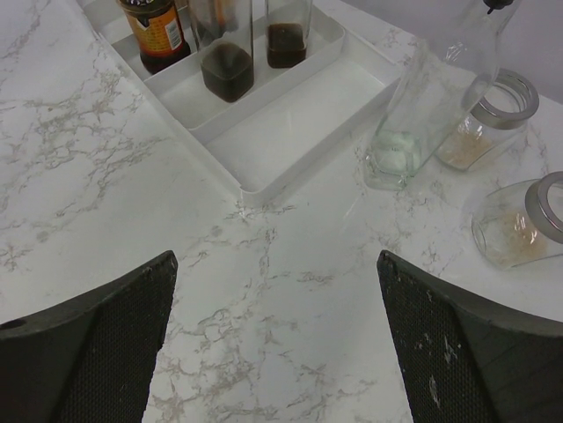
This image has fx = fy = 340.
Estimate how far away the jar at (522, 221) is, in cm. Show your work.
Real size ≈ 7.7 cm
Edges: (513, 185), (533, 261)
Size in pixels = √((533 − 513)² + (261 − 185)²) = 79 px
Distance from the camera = focal length × real size / size in pixels = 340 × 7.7 / 79 = 33.1 cm
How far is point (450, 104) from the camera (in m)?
0.27
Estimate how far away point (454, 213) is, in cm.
41.2
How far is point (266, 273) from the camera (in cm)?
37.7
